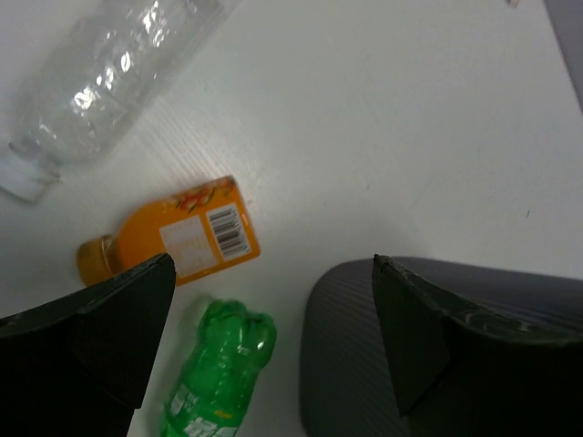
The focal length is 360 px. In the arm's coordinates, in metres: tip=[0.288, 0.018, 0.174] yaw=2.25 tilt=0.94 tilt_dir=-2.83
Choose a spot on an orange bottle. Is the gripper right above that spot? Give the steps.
Orange bottle: pixel (201, 225)
Spot straight below the gripper: (214, 243)
Gap right in the picture: about -0.007 m
Gap up in the picture: about 0.012 m
Picture right, in the arm's axes = (cos(yaw), sin(yaw)) = (cos(2.25), sin(2.25)) = (-0.628, 0.778)
Picture up, in the arm's axes = (-sin(yaw), cos(yaw)) = (-0.778, -0.628)
Move = gap right * picture right + gap up * picture up = -0.007 * (-0.628, 0.778) + 0.012 * (-0.778, -0.628) = (-0.005, -0.013) m
Goal = tip + move = (0.288, 0.018) + (-0.005, -0.013) = (0.283, 0.005) m
Length of the move = sqrt((-0.005)^2 + (-0.013)^2) = 0.014 m
Lined up (within 0.02 m)? 0.014 < 0.02, so yes
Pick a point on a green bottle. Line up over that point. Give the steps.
Green bottle: pixel (207, 404)
Spot straight below the gripper: (214, 243)
Gap right in the picture: about -0.001 m
Gap up in the picture: about -0.115 m
Picture right, in the arm's axes = (cos(yaw), sin(yaw)) = (cos(2.25), sin(2.25)) = (-0.628, 0.778)
Picture up, in the arm's axes = (-sin(yaw), cos(yaw)) = (-0.778, -0.628)
Move = gap right * picture right + gap up * picture up = -0.001 * (-0.628, 0.778) + (-0.115) * (-0.778, -0.628) = (0.090, 0.071) m
Goal = tip + move = (0.288, 0.018) + (0.090, 0.071) = (0.378, 0.089) m
Length of the move = sqrt(0.090^2 + 0.071^2) = 0.115 m
Lined up before moving (within 0.02 m)? 0.115 >= 0.02, so no
